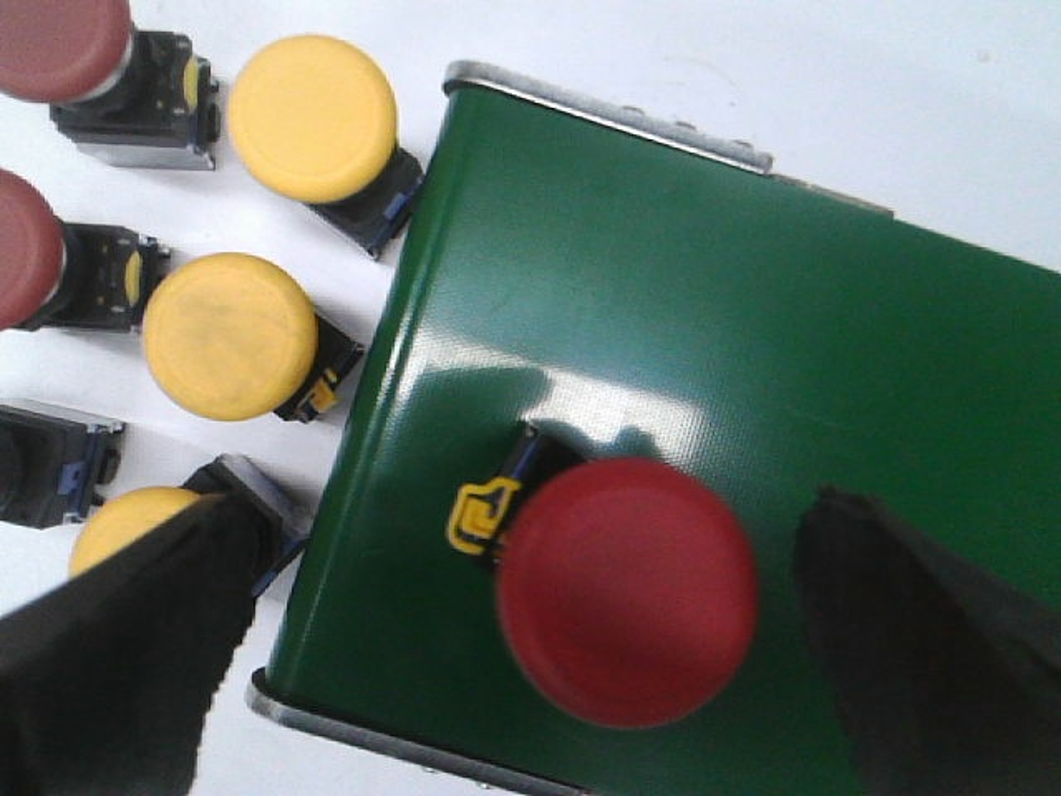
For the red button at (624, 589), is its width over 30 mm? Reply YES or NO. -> YES
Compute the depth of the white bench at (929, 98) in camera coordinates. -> approximately 27.4 cm
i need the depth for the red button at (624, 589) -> approximately 13.9 cm
